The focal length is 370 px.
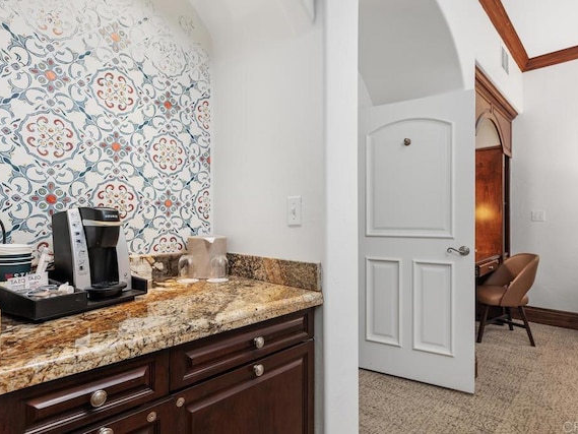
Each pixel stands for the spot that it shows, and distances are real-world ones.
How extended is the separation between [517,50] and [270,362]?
398cm

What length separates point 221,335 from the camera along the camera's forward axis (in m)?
1.03

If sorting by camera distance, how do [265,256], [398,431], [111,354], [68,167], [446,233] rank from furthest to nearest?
[446,233] → [398,431] → [265,256] → [68,167] → [111,354]

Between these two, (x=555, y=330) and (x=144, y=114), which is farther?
(x=555, y=330)

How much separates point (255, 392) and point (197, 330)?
0.33 metres

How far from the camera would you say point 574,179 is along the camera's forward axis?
3.72m

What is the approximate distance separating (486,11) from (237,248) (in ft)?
9.17

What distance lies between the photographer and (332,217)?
1346 millimetres

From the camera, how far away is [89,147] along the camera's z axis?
4.35ft

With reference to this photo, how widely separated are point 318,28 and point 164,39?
672mm

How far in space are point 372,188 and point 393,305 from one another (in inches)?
33.0

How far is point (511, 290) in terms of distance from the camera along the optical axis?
3.15 meters

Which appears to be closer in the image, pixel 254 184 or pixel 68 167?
pixel 68 167

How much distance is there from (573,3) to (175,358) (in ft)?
12.2

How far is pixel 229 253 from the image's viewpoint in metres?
1.66

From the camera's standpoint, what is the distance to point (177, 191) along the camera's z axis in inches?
63.4

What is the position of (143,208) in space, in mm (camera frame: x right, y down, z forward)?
(-586, -33, 1496)

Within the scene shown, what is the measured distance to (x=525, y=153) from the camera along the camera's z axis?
13.2ft

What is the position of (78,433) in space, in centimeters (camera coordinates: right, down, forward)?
(-43, 44, 76)

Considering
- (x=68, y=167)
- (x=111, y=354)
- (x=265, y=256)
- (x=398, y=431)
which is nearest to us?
(x=111, y=354)

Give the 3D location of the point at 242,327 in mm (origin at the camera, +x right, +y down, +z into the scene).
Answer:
(-136, 323, 1081)

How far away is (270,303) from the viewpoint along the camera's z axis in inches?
45.5

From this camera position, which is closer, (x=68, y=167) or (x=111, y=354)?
(x=111, y=354)
